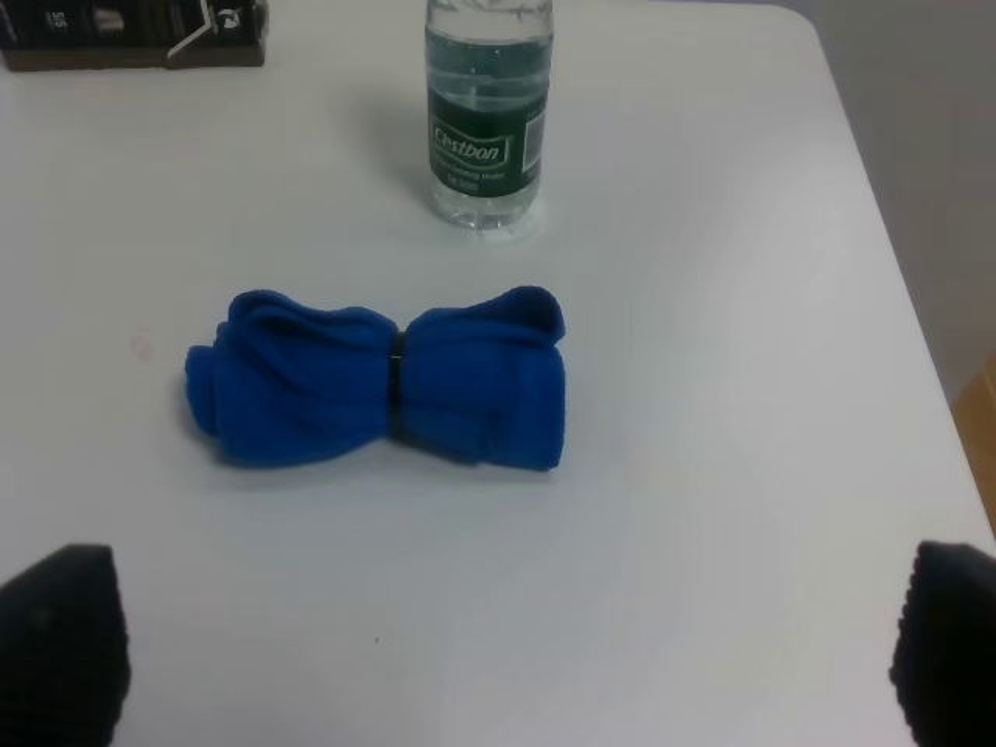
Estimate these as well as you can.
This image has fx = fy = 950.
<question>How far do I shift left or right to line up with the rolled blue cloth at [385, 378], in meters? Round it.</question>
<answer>Left by 0.04 meters</answer>
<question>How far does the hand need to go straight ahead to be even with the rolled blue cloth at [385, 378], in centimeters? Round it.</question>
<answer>Roughly 27 centimeters</answer>
